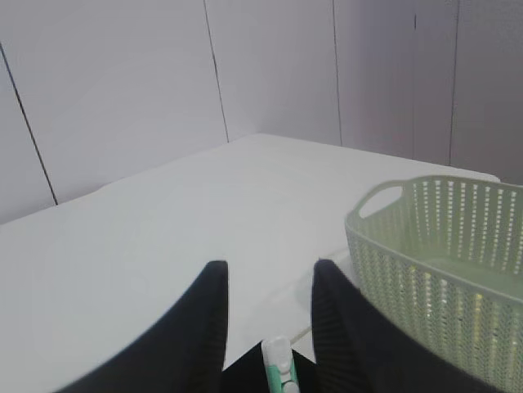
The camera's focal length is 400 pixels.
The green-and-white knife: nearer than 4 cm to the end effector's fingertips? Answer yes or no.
No
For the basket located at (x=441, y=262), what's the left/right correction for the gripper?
About 18.6 cm to the right, I think.
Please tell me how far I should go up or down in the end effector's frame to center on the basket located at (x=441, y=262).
Go 16.0 cm down.
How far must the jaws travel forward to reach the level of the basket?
27.0 cm or so.
